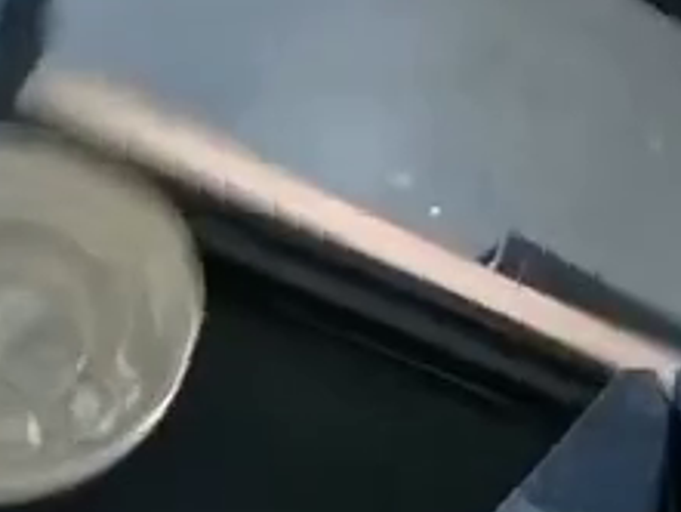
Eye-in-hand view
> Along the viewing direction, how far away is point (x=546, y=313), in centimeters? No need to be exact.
34
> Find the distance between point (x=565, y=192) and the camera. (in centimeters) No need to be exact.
140
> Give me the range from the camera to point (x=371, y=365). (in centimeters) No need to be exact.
33
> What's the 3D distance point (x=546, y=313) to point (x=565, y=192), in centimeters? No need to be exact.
109
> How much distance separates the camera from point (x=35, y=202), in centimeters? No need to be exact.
31
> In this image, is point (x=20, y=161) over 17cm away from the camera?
yep
